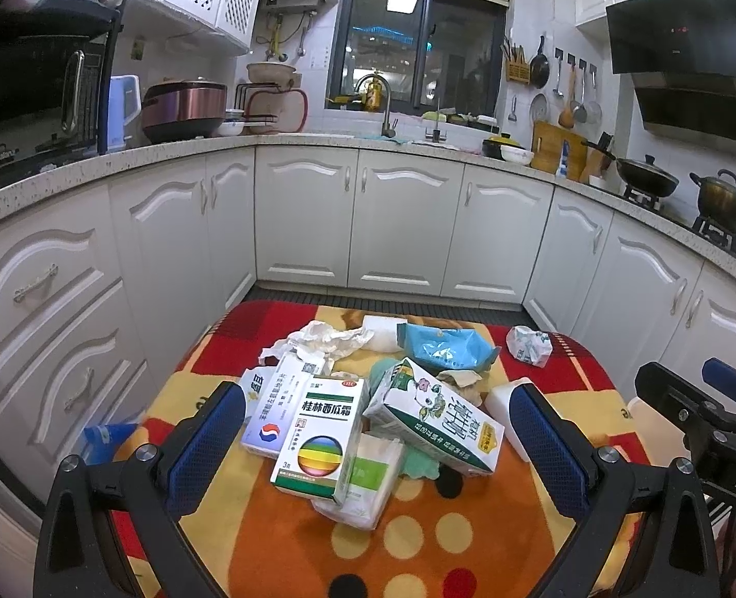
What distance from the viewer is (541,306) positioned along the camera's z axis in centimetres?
136.9

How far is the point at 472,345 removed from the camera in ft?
1.076

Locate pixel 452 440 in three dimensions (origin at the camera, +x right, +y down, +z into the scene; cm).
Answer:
(6.4, 10.8, 22.1)

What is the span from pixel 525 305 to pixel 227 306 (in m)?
1.420

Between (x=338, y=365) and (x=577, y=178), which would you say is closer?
(x=338, y=365)

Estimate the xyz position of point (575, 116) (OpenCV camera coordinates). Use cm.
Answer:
(114.0, -101.6, 126.8)

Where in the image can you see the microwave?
(31, 97)

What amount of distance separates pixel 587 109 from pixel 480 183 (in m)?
0.928

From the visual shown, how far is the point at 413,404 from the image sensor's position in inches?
8.81

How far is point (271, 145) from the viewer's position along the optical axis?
1.205 m

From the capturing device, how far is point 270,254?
4.786ft

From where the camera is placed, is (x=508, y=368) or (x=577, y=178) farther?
(x=577, y=178)

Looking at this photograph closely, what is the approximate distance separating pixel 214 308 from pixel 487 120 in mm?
1782

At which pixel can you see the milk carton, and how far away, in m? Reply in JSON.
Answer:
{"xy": [436, 416], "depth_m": 0.225}

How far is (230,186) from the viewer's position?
1048 mm

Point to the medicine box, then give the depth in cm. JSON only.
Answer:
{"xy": [320, 435], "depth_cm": 22.1}

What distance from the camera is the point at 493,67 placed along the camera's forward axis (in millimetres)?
1504

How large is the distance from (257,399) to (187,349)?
0.720 m

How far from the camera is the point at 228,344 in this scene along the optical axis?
1.239 feet

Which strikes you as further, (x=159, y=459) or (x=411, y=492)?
(x=411, y=492)
